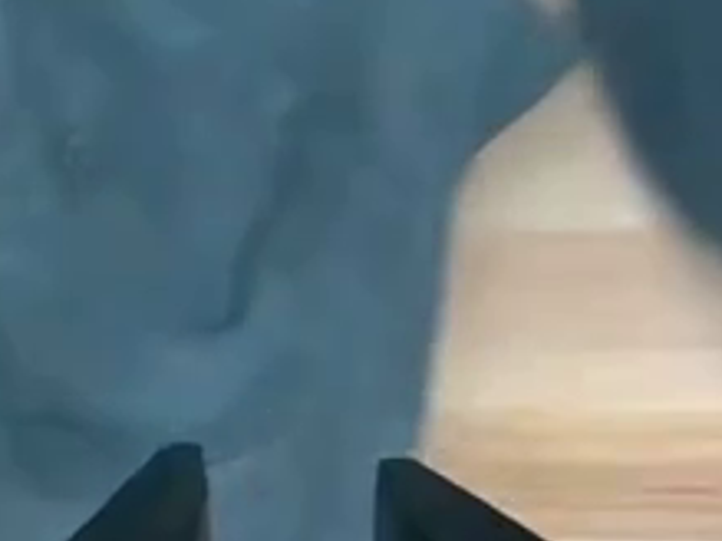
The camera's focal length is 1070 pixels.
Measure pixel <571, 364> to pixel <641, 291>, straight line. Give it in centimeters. Somewhere around 2.3 cm.
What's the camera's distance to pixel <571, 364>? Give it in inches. It's 10.4 in away.
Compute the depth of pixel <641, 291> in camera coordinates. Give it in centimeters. Depth: 25.8 cm.
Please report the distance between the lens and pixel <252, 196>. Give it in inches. Maybe 8.2 in.
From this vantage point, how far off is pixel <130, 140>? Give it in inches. Depth: 7.9 in.
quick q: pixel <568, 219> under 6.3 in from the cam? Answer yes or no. No
